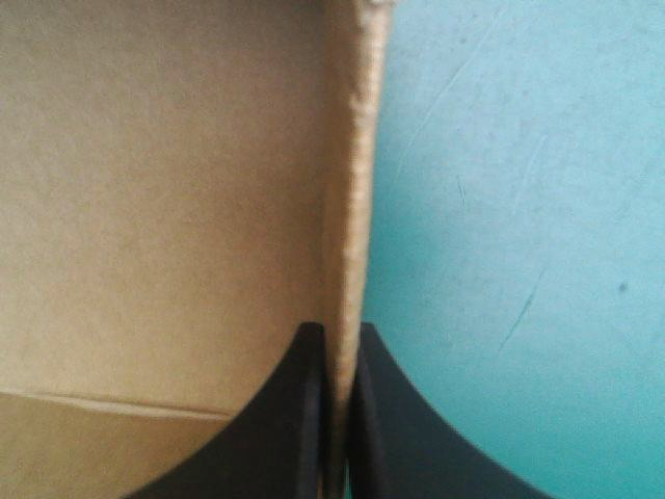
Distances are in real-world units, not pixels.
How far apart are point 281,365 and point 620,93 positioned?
0.563 ft

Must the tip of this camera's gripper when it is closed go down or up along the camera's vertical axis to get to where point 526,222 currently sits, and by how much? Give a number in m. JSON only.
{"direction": "up", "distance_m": 0.033}

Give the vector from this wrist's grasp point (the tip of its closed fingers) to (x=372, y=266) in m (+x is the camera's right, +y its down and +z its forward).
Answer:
(0.016, -0.015, 0.089)

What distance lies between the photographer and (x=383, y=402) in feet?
0.28

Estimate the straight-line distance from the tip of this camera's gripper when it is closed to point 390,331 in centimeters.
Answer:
9.6

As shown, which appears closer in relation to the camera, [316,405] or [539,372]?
[316,405]

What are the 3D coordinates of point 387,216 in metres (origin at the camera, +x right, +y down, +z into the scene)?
(0.023, -0.003, 0.208)

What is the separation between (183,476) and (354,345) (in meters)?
0.05

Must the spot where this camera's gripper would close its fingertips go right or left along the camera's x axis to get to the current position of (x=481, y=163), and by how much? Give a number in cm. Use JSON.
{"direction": "right", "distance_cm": 5.8}

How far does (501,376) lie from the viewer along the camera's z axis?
8.47 inches

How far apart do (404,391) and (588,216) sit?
0.486 ft

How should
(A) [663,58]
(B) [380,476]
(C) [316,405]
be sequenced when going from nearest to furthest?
(B) [380,476] < (C) [316,405] < (A) [663,58]

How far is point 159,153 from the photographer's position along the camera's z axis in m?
0.18

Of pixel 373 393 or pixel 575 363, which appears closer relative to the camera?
pixel 373 393

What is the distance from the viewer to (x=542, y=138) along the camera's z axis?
0.20 m

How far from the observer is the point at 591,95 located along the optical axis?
0.20 m

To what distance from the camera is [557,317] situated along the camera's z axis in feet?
0.69

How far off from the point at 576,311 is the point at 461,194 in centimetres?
6.7

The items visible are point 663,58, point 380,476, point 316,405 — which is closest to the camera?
point 380,476

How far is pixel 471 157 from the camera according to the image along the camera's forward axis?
0.20m

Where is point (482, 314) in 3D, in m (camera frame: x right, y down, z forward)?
(0.062, 0.037, 0.211)

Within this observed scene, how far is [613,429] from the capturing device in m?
0.22

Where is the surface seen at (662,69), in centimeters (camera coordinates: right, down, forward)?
(12.3, -5.8, 19.3)

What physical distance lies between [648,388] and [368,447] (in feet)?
0.62

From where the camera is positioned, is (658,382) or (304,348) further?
(658,382)

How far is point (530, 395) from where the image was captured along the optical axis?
8.49 inches
